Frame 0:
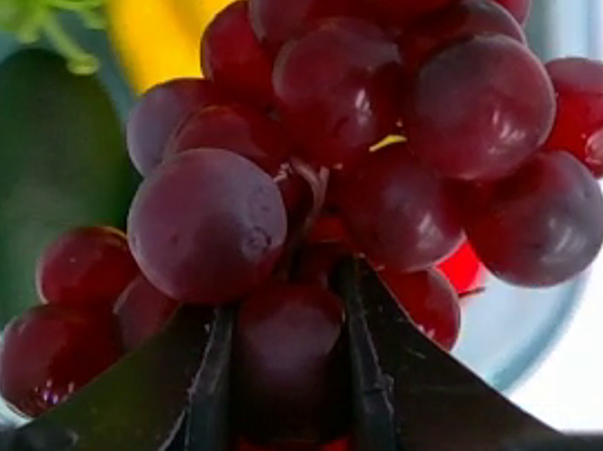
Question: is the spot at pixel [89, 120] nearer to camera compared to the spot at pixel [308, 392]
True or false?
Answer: false

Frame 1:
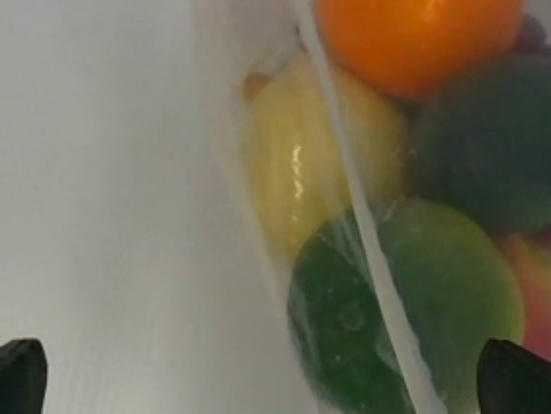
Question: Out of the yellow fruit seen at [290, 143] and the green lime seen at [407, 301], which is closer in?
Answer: the green lime

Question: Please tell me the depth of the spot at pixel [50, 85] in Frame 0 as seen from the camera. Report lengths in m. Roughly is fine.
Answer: 0.29 m

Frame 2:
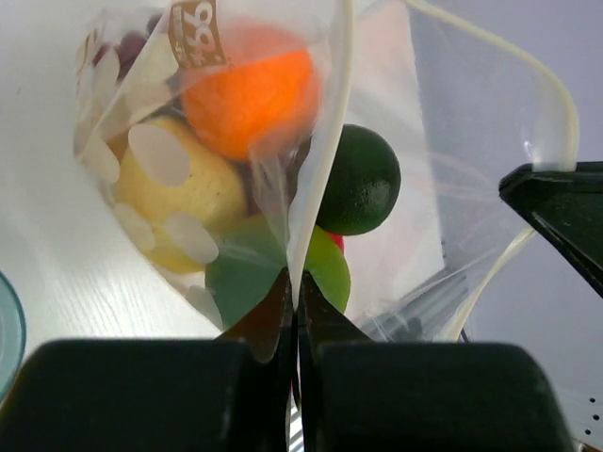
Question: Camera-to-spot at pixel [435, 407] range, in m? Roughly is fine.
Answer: 0.03 m

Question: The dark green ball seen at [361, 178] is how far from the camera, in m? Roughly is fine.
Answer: 0.17 m

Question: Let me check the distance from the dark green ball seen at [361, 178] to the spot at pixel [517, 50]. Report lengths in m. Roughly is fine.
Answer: 0.66 m

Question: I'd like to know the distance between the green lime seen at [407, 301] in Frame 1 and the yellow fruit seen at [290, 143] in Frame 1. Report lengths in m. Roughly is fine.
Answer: 0.08 m

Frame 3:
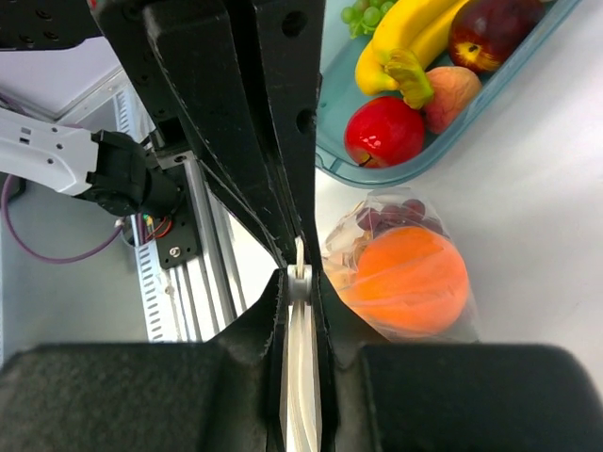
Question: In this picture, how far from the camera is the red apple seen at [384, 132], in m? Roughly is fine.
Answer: 0.36 m

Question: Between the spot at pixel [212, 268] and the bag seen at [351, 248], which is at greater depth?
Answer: the spot at pixel [212, 268]

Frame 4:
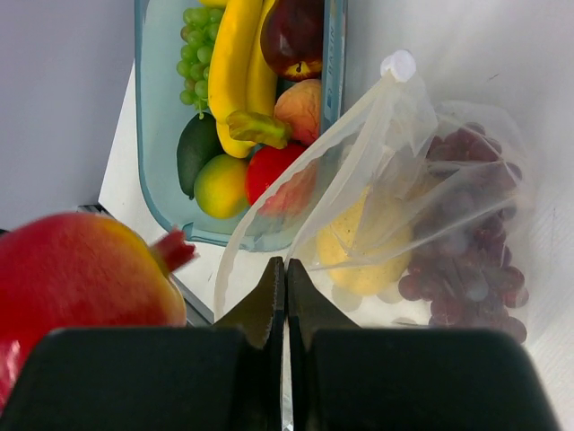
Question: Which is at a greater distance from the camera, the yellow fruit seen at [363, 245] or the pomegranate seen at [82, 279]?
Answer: the yellow fruit

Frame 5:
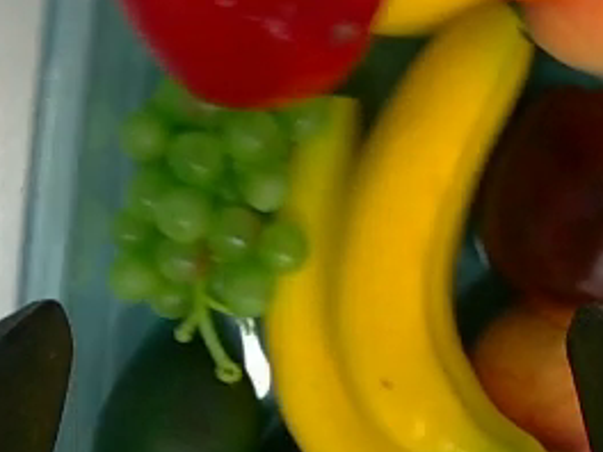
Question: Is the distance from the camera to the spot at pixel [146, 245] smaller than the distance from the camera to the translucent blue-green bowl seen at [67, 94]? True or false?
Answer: false

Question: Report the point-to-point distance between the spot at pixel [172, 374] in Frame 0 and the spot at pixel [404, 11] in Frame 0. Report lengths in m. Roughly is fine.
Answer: 0.07 m

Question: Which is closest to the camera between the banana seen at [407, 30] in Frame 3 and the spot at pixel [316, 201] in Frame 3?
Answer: the banana seen at [407, 30] in Frame 3

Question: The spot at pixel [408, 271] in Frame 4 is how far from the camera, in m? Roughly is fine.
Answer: 0.32 m

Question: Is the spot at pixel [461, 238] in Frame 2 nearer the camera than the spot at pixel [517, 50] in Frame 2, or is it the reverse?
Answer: the spot at pixel [517, 50] in Frame 2

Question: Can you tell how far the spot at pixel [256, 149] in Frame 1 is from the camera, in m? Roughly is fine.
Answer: 0.28 m

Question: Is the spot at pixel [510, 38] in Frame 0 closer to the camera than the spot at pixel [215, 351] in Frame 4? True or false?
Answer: false

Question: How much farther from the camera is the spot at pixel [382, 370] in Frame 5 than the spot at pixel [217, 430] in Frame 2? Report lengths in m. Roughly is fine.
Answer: 0.26 m

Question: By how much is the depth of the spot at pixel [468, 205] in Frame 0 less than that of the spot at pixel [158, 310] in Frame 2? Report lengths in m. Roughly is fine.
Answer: 0.25 m

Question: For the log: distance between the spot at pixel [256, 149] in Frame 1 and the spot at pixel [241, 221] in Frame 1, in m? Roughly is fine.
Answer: 0.09 m

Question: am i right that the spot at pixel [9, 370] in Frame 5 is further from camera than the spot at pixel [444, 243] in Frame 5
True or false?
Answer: false

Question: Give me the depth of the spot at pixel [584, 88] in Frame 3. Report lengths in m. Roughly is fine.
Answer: 0.36 m

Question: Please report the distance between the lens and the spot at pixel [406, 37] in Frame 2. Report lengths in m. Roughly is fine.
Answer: 0.68 m

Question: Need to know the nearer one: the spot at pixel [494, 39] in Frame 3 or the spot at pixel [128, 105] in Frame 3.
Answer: the spot at pixel [494, 39] in Frame 3

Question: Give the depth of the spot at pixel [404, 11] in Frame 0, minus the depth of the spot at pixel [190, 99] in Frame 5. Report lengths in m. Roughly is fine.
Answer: -0.16 m

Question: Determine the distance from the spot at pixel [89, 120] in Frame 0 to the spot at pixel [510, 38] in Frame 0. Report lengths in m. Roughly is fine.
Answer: 0.20 m

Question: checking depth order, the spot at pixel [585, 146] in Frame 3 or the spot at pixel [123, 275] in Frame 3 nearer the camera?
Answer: the spot at pixel [585, 146] in Frame 3

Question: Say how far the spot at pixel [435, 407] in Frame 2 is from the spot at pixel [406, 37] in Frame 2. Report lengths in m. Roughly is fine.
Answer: 0.77 m

